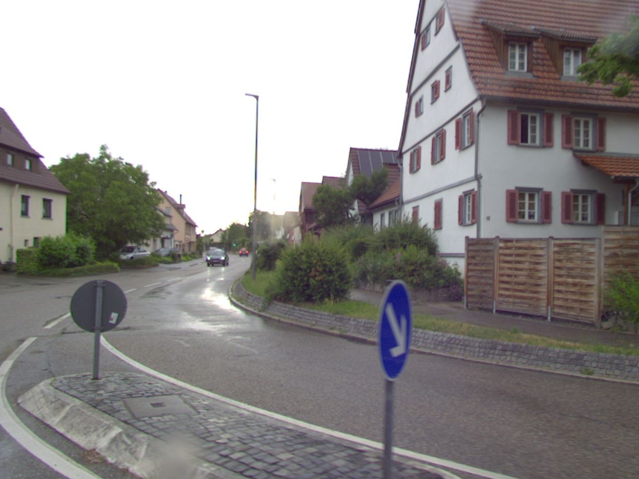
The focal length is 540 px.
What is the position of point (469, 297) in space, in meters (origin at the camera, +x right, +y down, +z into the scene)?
(4.12, 1.53, 14.37)

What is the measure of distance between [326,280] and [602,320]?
6744 millimetres

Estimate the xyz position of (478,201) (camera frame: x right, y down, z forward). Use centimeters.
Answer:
(495, -114, 1629)

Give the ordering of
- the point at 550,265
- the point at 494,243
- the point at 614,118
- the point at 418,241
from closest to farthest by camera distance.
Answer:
the point at 550,265, the point at 494,243, the point at 614,118, the point at 418,241

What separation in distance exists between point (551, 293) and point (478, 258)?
2.36 metres

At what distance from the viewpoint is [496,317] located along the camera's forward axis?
13168 mm

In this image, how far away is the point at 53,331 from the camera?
39.4 feet

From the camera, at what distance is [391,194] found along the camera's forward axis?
2917 centimetres

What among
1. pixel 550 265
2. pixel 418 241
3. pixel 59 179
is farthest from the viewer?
pixel 59 179

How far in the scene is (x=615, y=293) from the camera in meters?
10.8

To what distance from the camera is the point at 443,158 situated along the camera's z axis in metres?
19.6

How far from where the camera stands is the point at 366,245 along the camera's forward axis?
21.8 m

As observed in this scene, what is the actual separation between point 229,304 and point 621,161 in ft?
45.4

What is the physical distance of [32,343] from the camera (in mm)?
10252

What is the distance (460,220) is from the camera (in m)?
17.8

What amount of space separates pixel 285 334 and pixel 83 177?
33.8 meters

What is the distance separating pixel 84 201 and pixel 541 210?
3659 cm

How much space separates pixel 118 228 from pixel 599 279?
40323 mm

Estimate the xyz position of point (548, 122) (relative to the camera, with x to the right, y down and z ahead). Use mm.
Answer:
(7265, -3592, 16561)

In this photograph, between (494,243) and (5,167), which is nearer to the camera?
(494,243)

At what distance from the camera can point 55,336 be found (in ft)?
37.4

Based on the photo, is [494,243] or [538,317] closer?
[538,317]

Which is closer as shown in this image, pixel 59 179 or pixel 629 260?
pixel 629 260
